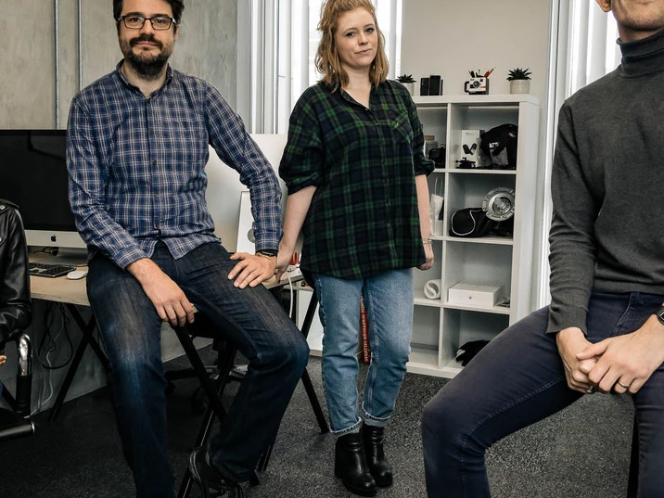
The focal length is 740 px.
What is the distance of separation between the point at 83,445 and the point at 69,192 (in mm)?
1230

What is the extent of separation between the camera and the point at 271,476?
2.77 m

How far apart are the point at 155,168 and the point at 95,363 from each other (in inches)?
71.6

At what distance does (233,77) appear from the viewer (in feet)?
16.1

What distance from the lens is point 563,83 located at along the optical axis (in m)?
4.41

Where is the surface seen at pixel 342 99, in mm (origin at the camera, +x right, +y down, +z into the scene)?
(33, -524, 2603)

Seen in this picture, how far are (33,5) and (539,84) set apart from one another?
2804 mm

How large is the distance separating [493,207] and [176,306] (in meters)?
2.47

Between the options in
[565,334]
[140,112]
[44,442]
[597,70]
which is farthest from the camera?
[597,70]

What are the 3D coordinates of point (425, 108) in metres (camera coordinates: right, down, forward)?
(0.53, -0.82, 4.35)

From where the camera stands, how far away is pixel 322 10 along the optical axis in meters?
2.63

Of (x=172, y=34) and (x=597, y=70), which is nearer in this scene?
(x=172, y=34)

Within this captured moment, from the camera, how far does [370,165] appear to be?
101 inches

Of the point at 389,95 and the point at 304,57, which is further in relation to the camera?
the point at 304,57

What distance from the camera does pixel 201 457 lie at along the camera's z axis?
92.8 inches

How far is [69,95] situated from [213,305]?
5.90 ft

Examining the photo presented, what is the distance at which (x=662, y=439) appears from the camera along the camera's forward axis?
1.43 m

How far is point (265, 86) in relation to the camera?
5.04m

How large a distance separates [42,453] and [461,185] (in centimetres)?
273

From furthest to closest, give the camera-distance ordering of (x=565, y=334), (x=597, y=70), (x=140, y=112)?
(x=597, y=70) > (x=140, y=112) > (x=565, y=334)

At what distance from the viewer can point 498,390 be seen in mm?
1647

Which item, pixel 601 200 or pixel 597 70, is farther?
pixel 597 70

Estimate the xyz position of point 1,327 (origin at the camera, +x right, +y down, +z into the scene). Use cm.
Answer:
(-94, 23, 204)
